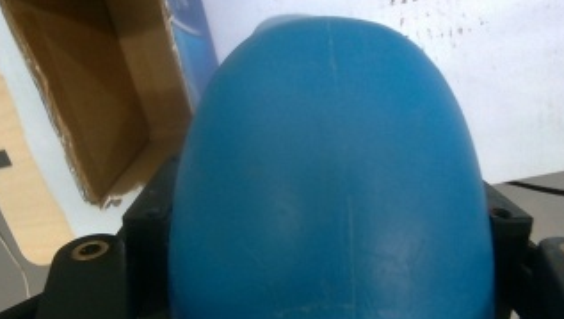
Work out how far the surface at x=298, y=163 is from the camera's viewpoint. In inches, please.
2.7 in
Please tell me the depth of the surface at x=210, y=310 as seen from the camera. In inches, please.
2.6 in
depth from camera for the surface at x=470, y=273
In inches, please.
2.7 in
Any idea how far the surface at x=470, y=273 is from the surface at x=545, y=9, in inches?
17.6 in
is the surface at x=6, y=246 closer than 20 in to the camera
no
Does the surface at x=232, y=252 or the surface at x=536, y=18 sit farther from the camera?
the surface at x=536, y=18
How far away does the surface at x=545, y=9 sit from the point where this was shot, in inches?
15.8 in
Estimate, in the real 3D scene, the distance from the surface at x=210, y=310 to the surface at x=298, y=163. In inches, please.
1.1 in
